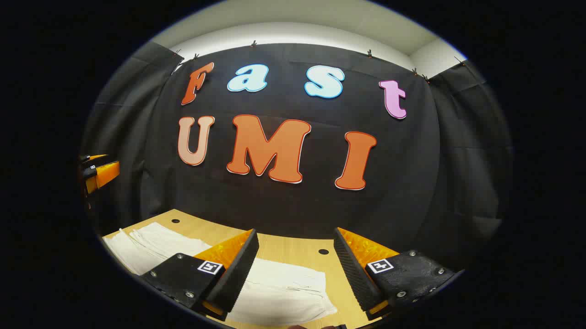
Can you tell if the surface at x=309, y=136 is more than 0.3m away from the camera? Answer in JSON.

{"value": true}

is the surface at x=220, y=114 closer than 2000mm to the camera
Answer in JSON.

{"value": true}

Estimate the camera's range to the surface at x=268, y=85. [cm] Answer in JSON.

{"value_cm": 60.1}

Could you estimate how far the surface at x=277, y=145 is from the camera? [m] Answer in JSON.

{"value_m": 0.639}

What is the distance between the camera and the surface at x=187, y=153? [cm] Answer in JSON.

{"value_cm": 66.4}

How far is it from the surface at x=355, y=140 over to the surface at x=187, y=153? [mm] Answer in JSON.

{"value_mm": 857}

